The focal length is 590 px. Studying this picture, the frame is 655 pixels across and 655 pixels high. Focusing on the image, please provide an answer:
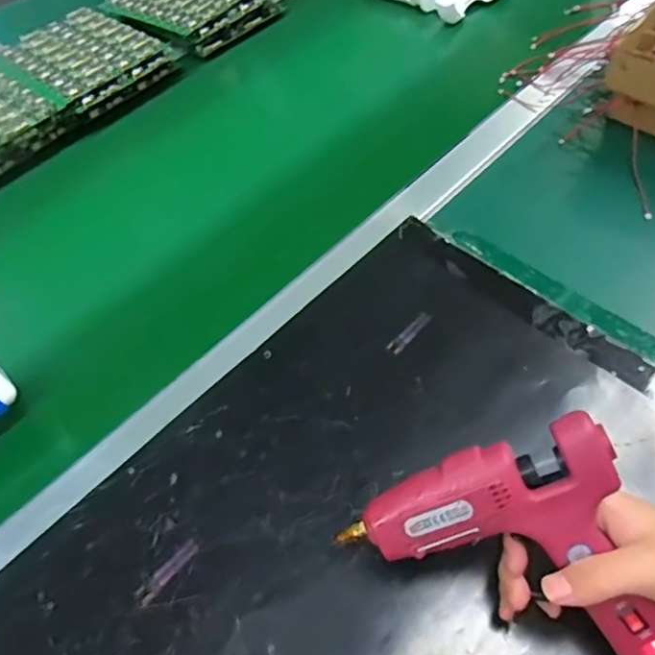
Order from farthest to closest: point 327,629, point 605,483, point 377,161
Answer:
point 377,161
point 327,629
point 605,483

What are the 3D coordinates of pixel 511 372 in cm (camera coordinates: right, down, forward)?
(14.4, 3.4, 46.1)

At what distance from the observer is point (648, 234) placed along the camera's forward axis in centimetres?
53.3

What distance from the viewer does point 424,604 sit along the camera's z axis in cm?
39.2

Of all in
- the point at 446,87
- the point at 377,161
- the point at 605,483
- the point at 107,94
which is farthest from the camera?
the point at 377,161

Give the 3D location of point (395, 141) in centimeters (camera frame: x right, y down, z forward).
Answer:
(12.5, -34.2, 106.3)

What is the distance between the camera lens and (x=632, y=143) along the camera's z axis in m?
0.58

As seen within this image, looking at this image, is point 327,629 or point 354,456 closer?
point 327,629

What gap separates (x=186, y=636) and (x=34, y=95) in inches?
23.89

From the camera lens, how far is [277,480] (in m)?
0.44

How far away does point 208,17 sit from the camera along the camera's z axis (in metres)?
0.76

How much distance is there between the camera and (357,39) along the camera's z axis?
0.98 m

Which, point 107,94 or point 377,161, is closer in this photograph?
point 107,94

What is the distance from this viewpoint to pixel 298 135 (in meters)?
1.11

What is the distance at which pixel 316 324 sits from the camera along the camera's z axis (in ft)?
1.67

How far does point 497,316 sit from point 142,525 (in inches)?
12.51

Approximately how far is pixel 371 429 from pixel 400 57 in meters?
0.75

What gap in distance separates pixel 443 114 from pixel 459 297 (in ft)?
1.97

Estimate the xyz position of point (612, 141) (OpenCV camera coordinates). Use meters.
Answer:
(0.295, -0.192, 0.589)

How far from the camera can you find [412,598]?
1.297ft

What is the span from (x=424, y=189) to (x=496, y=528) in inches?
13.84

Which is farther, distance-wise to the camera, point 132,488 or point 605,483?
point 132,488

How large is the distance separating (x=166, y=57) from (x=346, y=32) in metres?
0.38
